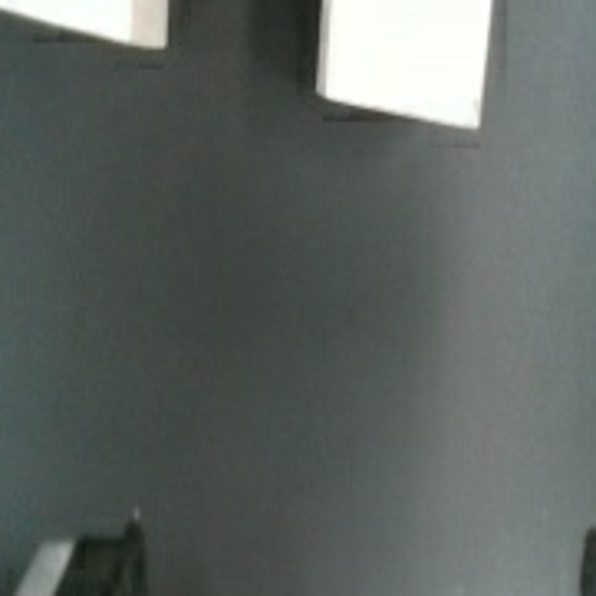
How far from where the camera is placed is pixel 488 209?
134 millimetres

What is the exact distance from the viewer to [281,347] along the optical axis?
0.138m

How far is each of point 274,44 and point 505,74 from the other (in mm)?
58

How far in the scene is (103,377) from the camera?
13.7cm

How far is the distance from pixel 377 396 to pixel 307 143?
0.043 m

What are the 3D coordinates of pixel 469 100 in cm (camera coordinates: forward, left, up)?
(10.0, -3.4, 2.2)

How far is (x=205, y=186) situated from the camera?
0.431 ft

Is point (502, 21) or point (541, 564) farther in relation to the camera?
point (541, 564)

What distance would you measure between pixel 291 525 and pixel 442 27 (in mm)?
85

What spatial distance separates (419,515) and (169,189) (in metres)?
0.084

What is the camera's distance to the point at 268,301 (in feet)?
0.446

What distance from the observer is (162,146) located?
13.0cm

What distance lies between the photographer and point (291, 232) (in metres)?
0.134

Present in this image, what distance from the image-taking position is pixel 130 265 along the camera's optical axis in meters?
0.134

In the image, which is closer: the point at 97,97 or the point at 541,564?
the point at 97,97

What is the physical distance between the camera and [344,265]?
0.135m

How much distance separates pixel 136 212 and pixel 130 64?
0.020 metres

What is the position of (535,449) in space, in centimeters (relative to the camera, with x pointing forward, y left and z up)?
(14.4, -6.7, -2.4)

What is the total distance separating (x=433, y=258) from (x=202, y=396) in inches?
2.53

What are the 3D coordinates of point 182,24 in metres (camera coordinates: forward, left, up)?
(0.126, 0.027, 0.037)
